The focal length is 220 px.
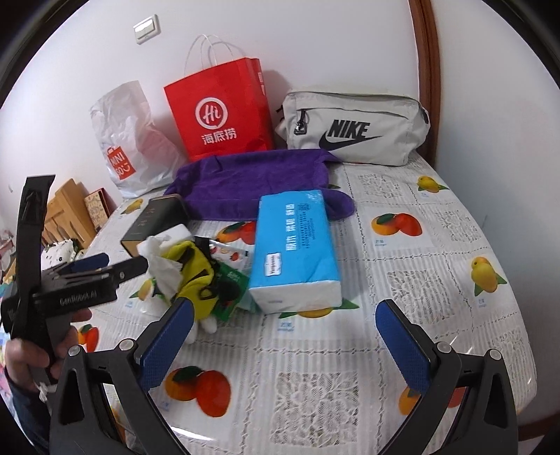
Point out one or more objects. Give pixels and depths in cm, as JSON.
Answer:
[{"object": "fruit-print tablecloth", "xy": [403, 245], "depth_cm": 27.1}, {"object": "blue tissue pack", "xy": [298, 249], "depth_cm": 21.8}, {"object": "purple towel", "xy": [252, 182], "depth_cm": 44.8}]

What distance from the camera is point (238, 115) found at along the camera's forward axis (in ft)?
1.45

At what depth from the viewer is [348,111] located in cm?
40.1

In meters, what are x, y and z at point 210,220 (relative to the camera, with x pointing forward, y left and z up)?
(0.382, 0.136, 0.033)

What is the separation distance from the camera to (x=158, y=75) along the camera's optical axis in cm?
43.3

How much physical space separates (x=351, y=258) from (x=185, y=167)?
449mm

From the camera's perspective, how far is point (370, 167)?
44.0 centimetres

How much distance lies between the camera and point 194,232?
1.190ft

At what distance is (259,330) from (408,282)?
18.5cm

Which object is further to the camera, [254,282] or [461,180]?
[461,180]

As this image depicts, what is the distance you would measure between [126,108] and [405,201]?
25.88 inches

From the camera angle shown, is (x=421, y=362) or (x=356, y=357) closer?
(x=421, y=362)

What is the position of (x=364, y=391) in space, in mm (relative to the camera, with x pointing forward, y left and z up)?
(152, -74, -142)

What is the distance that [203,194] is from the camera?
0.45 meters

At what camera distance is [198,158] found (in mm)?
536

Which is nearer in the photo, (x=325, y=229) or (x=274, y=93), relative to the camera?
(x=325, y=229)

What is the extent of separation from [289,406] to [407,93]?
2.534 ft

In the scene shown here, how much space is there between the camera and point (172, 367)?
192 mm
